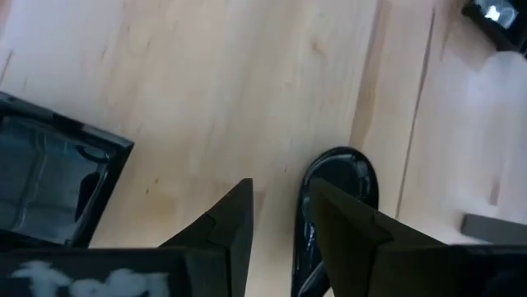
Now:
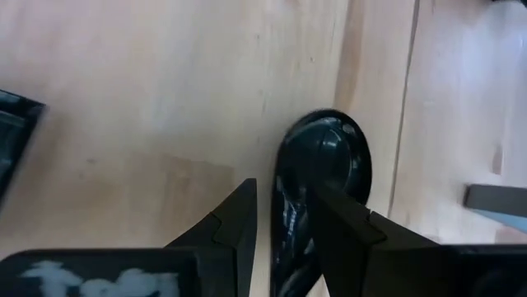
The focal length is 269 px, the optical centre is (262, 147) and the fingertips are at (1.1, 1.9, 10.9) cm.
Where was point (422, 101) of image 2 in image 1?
[427, 141]
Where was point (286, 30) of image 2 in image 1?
[313, 78]
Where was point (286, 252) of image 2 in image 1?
[305, 260]
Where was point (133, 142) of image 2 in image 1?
[189, 167]
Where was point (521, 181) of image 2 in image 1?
[517, 212]
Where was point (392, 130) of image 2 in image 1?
[398, 164]
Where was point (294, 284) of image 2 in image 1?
[310, 288]
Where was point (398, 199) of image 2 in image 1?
[402, 219]
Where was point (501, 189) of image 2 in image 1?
[494, 220]
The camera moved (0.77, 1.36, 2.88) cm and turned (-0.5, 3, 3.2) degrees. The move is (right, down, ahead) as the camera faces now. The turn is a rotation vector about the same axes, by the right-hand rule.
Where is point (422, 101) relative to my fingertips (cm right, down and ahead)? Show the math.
Match in image 1: (427, 141)
Lens distortion: small
Corrected for the turn = (427, 141) rotated by (0.5, -3, -3.2) degrees = (408, 130)
Shift in y = 130 - 101 = 29 px
Pixels from centre = 130 - 147 = -17 px
Depth = (focal length * move down - pixels from centre * move ahead) / shift = (269 * 1.36 - (-17) * 2.88) / 29 = (365.84 - (-48.96)) / 29 = 414.8 / 29 = 14.3 cm
Right of the camera = (x - centre x) * depth / focal length = (422 - 262) * 14.3 / 269 = 8.5 cm
Down from the camera = (y - centre y) * depth / focal length = (101 - 147) * 14.3 / 269 = -2.4 cm
From the fingertips = (right, down, depth) - fingertips = (8.5, -2.4, 14.3) - (1.1, 1.9, 10.9) = (7.4, -4.3, 3.4) cm
Would the fingertips close on that exact spot? no
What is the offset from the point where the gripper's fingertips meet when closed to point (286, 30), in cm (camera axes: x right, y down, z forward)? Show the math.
Match in image 1: (313, 78)
Lens distortion: small
Corrected for the turn = (313, 78) rotated by (0.5, -3, -3.2) degrees = (295, 74)
Shift in y = 74 - 30 = 44 px
Pixels from centre = 74 - 147 = -73 px
Depth = (focal length * move down - pixels from centre * move ahead) / shift = (269 * 1.36 - (-73) * 2.88) / 44 = (365.84 - (-210.24)) / 44 = 576.08 / 44 = 13.1 cm
Right of the camera = (x - centre x) * depth / focal length = (286 - 262) * 13.1 / 269 = 1.2 cm
Down from the camera = (y - centre y) * depth / focal length = (30 - 147) * 13.1 / 269 = -5.7 cm
From the fingertips = (right, down, depth) - fingertips = (1.2, -5.7, 13.1) - (1.1, 1.9, 10.9) = (0.1, -7.6, 2.2) cm
Would the fingertips close on that exact spot? no
